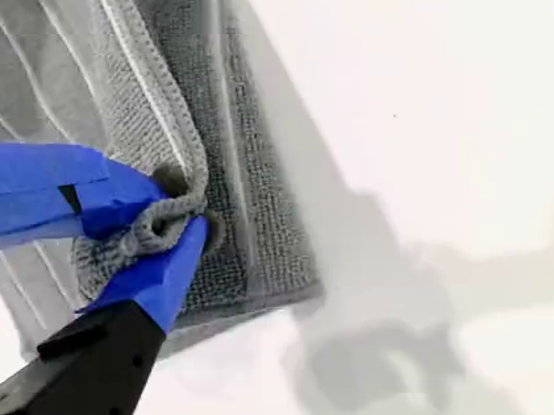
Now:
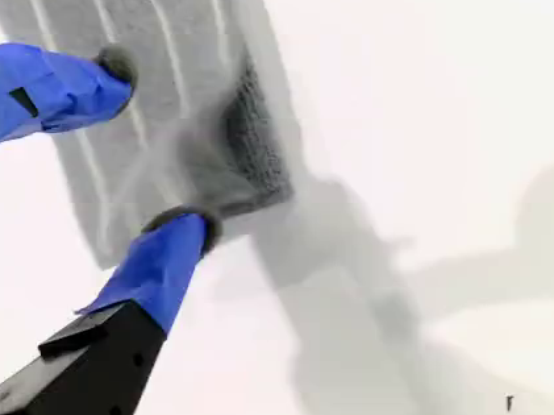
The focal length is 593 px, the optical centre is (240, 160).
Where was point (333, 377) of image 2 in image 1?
out of view
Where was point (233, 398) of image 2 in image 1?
out of view
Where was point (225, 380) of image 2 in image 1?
out of view
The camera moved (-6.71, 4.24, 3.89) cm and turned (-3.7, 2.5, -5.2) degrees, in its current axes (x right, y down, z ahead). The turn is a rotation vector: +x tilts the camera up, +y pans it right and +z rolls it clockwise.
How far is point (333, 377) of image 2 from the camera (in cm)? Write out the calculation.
Same point in image 1: out of view, so can't triangulate
Depth ≈ 20.7 cm
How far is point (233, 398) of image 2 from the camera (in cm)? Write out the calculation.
Same point in image 1: out of view, so can't triangulate
Depth ≈ 22.0 cm
